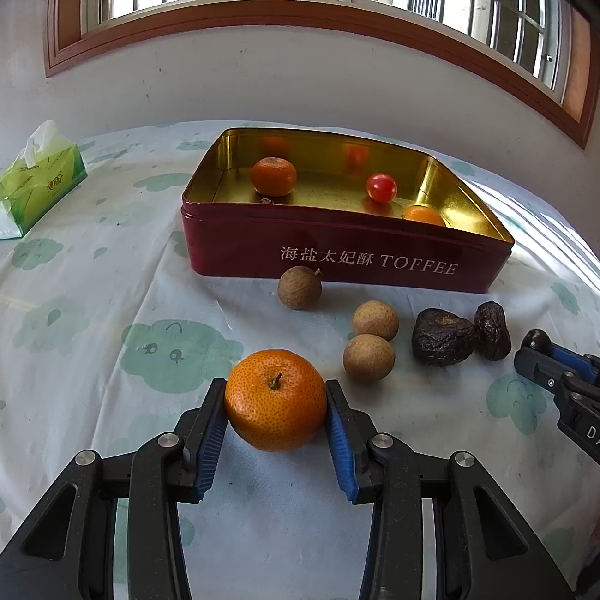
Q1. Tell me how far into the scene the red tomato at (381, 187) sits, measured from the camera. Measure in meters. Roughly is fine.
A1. about 0.24 m

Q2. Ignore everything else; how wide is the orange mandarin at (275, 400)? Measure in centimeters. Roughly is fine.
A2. about 4 cm

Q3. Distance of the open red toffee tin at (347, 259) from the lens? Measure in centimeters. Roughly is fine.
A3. about 16 cm

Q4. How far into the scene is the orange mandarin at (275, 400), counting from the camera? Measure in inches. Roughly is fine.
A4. about 4 in

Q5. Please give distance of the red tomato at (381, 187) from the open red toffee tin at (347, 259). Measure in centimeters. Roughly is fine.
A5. about 13 cm

